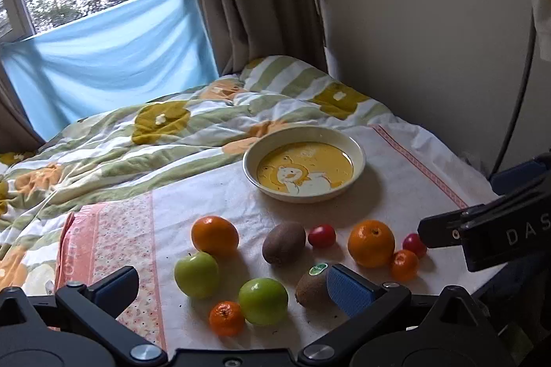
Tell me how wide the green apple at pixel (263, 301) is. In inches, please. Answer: 2.0 inches
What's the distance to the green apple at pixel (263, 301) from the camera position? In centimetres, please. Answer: 27.9 centimetres
